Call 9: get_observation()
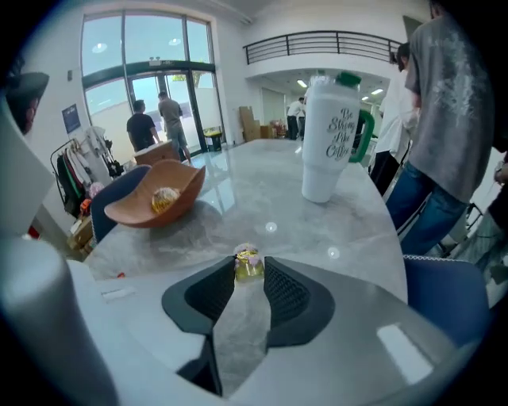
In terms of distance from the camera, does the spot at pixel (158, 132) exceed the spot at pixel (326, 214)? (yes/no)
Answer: yes
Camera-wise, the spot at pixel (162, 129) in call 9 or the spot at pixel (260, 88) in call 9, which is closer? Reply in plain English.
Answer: The spot at pixel (162, 129) in call 9 is nearer the lens.
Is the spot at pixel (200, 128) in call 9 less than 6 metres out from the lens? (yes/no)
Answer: yes
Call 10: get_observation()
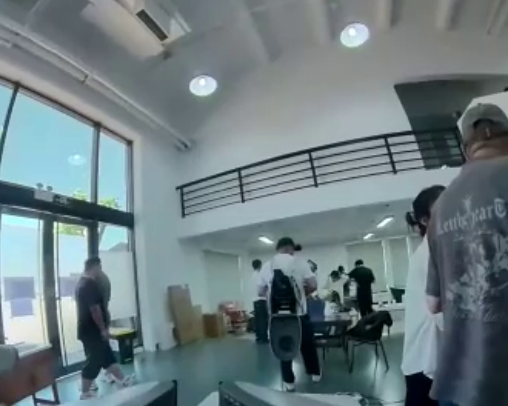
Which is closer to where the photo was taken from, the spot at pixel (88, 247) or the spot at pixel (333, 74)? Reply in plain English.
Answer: That's the spot at pixel (88, 247).
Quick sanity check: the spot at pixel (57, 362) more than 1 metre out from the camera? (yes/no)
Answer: yes
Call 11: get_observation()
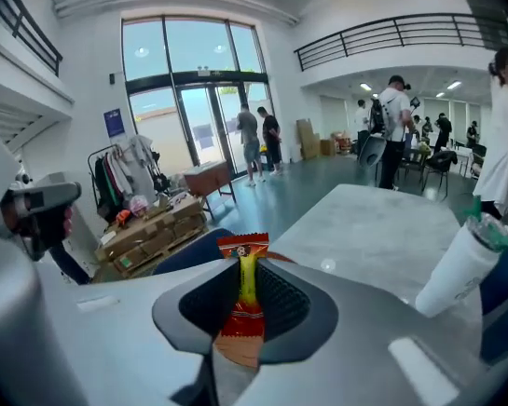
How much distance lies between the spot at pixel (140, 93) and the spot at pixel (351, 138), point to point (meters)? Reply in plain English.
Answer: 7.14 metres or so.
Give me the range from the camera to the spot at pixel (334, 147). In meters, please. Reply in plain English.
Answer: Roughly 4.72 metres.
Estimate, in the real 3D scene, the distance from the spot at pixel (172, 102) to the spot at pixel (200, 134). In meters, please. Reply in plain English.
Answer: Around 0.90 metres.
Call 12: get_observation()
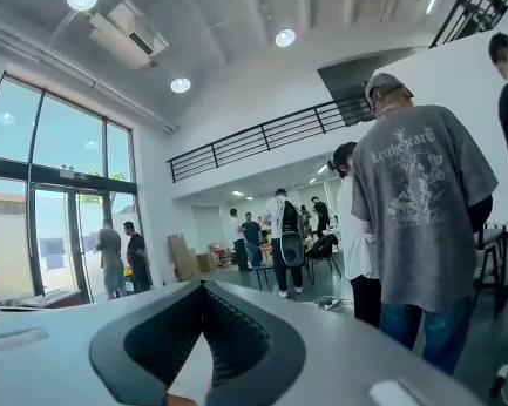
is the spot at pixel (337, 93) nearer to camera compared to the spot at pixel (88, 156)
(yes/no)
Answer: no
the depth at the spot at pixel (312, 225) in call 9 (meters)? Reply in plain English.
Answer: Estimated at 0.21 metres.
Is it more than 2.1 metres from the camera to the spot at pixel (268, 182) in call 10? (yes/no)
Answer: yes
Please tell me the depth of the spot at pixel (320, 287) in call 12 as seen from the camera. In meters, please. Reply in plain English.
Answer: It's about 2.60 metres away.
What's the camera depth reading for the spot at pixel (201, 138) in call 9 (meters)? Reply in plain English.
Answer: Roughly 3.21 metres.
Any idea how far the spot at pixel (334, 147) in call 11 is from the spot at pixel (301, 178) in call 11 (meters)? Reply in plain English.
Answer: 3.16 metres or so.
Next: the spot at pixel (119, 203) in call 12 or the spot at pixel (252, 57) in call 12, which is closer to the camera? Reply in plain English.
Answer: I'd say the spot at pixel (119, 203) in call 12.
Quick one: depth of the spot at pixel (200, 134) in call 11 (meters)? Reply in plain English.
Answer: Close to 2.74 metres.
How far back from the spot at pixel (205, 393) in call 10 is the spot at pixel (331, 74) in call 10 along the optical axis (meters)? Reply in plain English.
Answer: Just about 3.16 metres.
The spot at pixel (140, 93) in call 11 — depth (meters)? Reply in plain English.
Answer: The depth is 1.77 metres.
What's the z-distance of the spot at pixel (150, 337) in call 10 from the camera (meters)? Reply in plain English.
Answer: Around 3.44 metres.
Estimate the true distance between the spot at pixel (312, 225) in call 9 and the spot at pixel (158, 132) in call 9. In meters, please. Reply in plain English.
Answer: Close to 3.50 metres.
